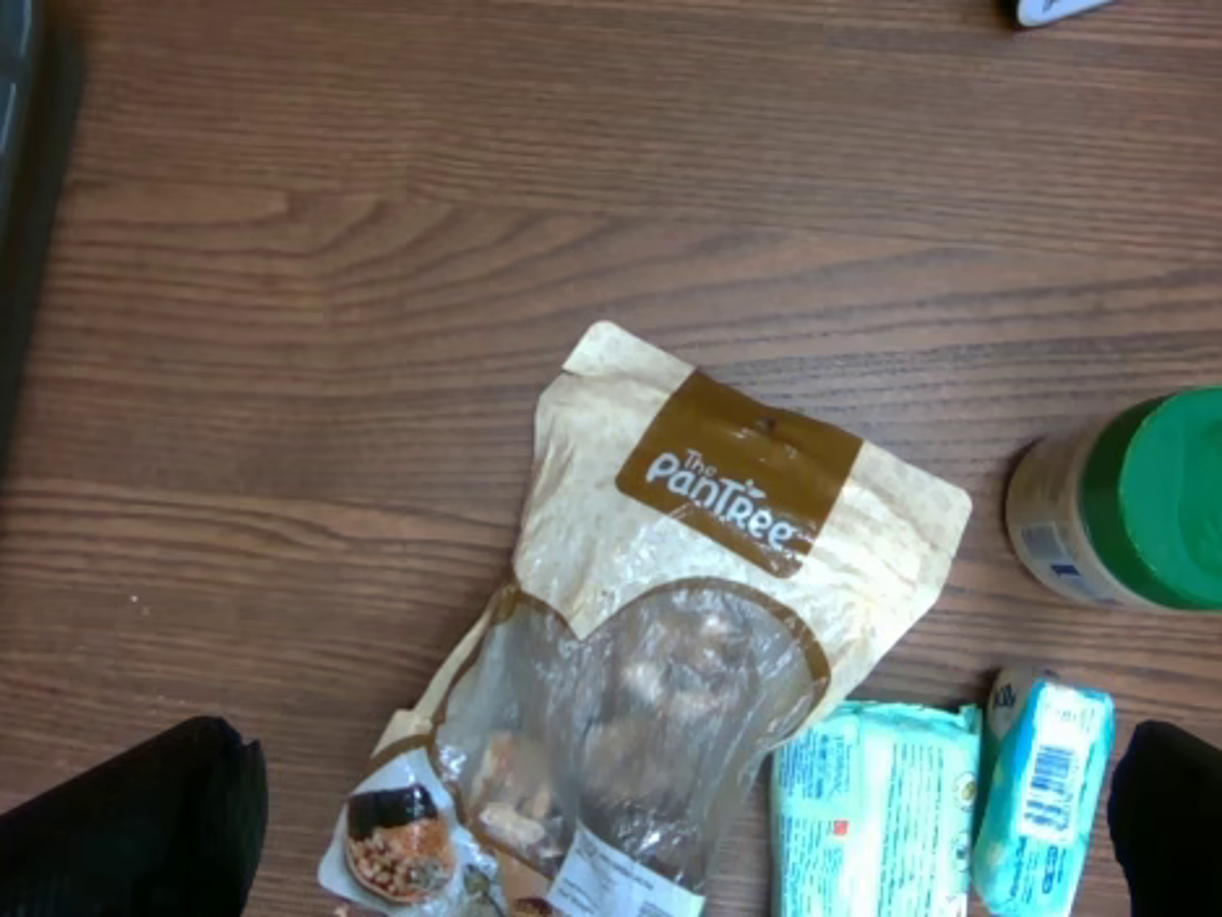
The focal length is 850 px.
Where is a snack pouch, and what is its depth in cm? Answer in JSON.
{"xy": [874, 772], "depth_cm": 28.8}
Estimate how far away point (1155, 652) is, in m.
0.319
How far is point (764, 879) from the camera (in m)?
0.308
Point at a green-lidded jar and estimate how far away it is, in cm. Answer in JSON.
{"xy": [1173, 506], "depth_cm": 24.1}
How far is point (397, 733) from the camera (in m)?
0.298
